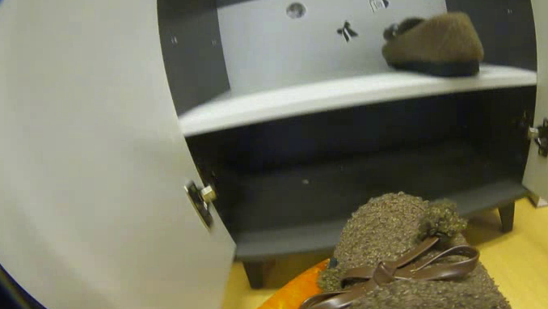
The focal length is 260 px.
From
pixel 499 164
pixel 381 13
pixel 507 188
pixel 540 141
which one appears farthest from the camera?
pixel 381 13

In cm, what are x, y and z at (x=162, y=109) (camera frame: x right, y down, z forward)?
(-11.0, -4.6, 23.0)

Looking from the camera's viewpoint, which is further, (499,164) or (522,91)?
(499,164)

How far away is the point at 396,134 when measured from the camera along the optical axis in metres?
0.490

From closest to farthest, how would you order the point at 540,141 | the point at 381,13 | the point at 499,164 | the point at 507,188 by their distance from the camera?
the point at 540,141
the point at 507,188
the point at 499,164
the point at 381,13

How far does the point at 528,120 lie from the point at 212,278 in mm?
472

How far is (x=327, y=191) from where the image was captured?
399 mm

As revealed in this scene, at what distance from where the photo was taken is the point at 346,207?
1.145ft

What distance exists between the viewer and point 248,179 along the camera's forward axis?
19.82 inches

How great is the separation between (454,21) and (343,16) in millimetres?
315

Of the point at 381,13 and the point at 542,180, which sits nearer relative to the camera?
the point at 542,180

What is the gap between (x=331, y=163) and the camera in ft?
1.587

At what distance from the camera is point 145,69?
20.6 cm

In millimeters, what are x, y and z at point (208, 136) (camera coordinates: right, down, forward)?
(-94, -28, 356)

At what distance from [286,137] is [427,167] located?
0.283 meters

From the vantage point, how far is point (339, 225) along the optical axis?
31.9cm

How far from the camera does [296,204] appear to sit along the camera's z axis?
390 millimetres

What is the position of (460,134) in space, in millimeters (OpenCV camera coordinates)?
(394, -49, 447)

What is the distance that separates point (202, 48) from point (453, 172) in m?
0.480

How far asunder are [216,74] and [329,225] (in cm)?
35.8

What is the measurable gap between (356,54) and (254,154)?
12.68 inches

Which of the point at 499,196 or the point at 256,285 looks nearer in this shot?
the point at 499,196

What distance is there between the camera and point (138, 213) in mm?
176
